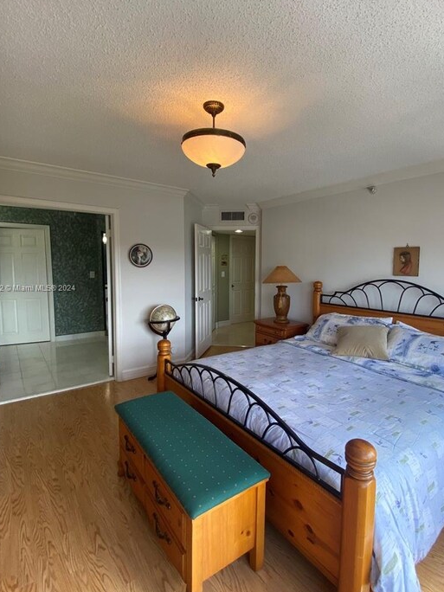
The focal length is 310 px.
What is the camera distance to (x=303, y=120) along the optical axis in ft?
6.85

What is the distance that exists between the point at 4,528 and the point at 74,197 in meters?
2.98

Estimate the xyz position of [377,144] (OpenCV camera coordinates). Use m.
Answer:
(1.31, -1.27, 2.48)

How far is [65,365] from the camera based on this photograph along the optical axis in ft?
14.9

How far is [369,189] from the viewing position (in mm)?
3339

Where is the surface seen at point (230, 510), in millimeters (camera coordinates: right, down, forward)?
(43, 935, 1371)

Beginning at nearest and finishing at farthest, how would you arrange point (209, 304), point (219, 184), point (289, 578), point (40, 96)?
point (289, 578) < point (40, 96) < point (219, 184) < point (209, 304)

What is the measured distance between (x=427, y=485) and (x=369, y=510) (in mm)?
513

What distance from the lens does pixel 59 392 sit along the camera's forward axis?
3680mm

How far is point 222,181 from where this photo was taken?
12.1 feet

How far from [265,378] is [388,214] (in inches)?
91.2

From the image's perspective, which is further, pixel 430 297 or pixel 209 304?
pixel 209 304

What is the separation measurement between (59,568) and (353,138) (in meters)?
3.28

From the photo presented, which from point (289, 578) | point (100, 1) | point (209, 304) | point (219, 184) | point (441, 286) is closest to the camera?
point (100, 1)

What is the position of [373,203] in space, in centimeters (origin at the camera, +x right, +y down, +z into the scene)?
(171, -104, 335)

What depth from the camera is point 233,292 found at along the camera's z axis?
7.18 metres

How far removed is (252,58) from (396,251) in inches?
98.6

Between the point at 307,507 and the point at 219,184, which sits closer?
the point at 307,507

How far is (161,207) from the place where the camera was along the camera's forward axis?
162 inches

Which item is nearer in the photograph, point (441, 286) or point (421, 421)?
point (421, 421)

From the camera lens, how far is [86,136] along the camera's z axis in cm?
248

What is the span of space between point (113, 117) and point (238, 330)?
16.8 feet

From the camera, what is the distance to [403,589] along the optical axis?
1.14 m
